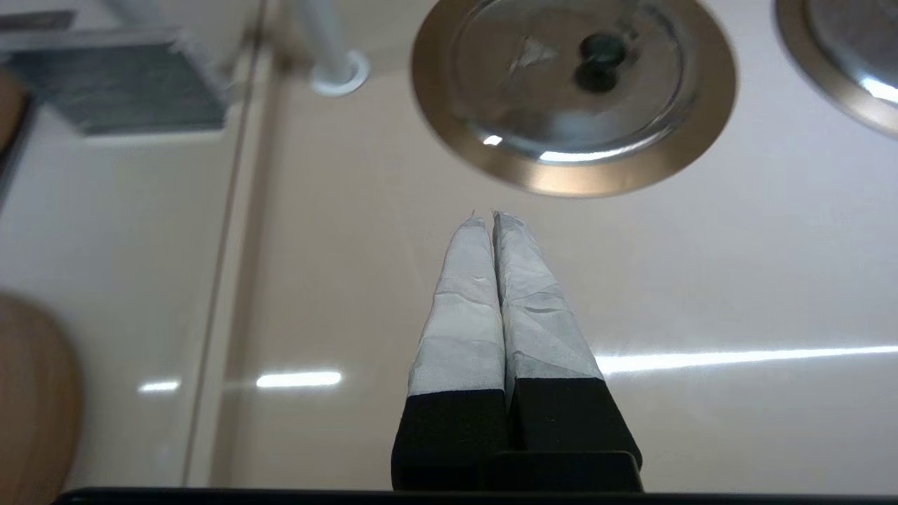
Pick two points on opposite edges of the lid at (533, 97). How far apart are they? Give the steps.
Physical size ≈ 28.8 cm
Edge pixels: (418, 97), (733, 97)
Size in the image = 733 - 418 = 315 px
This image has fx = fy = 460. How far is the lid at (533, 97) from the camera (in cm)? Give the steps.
Distance = focal length · physical size / size in the image = 460 · 28.8 / 315 = 42.1 cm
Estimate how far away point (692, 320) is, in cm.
34.0
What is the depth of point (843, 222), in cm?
35.6
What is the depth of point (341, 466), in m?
0.318
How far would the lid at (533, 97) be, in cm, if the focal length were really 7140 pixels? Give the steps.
Distance = focal length · physical size / size in the image = 7140 · 28.8 / 315 = 652.8 cm
